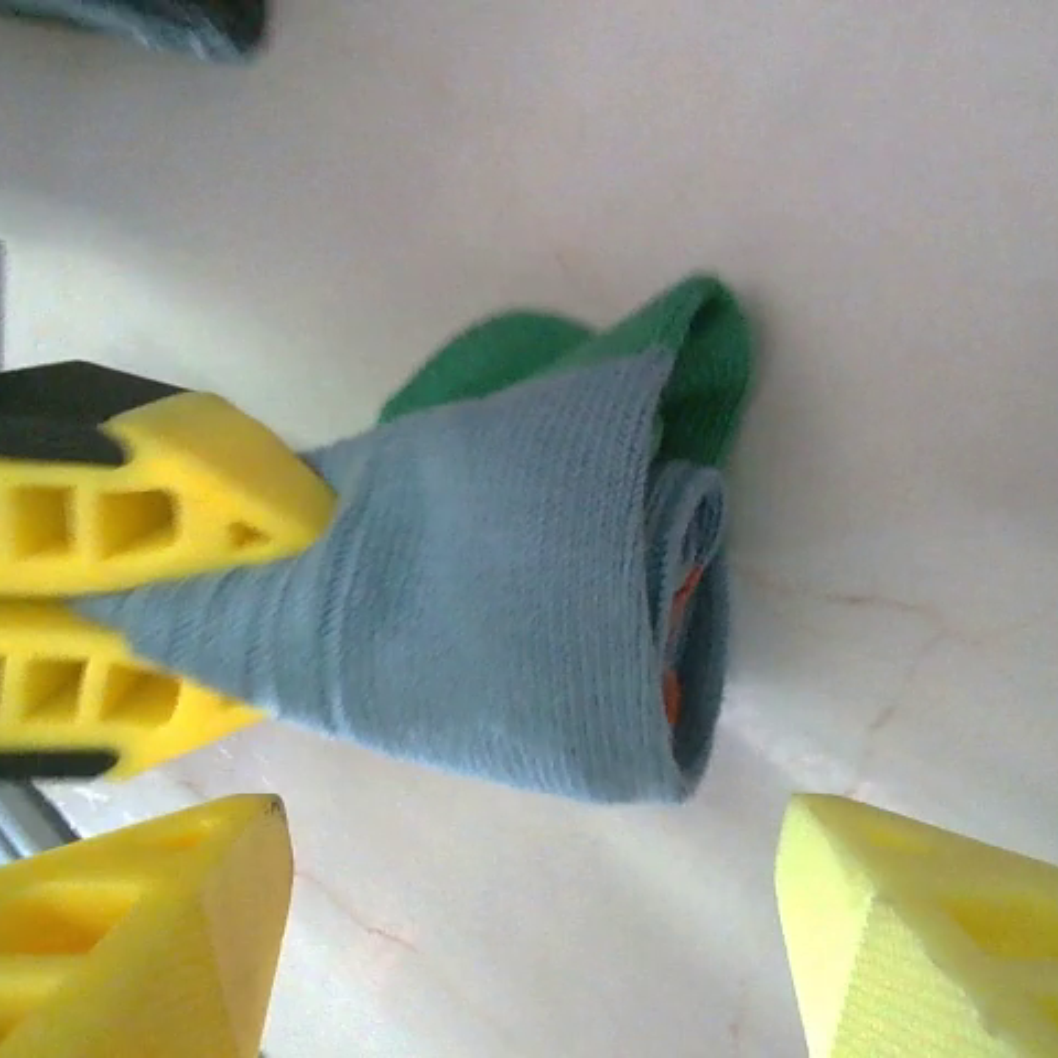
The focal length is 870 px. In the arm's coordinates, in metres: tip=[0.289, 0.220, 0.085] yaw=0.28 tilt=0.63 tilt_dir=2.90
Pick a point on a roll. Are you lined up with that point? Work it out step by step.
Roll: at (483, 596)
Going straight down, the gripper lands at: (639, 752)
Gap right in the picture ≈ -0.021 m
Gap up in the picture ≈ 0.020 m
Picture right, in the arm's axes = (cos(yaw), sin(yaw)) = (cos(0.28), sin(0.28)) = (0.961, 0.276)
Picture up, in the arm's axes = (-sin(yaw), cos(yaw)) = (-0.276, 0.961)
Move = gap right * picture right + gap up * picture up = -0.021 * (0.961, 0.276) + 0.020 * (-0.276, 0.961) = (-0.026, 0.013) m
New position = tip + move = (0.289, 0.220) + (-0.026, 0.013) = (0.263, 0.233) m
Distance to move = sqrt((-0.026)^2 + 0.013^2) = 0.029 m
Lined up (within 0.02 m)? 0.029 >= 0.02, so no
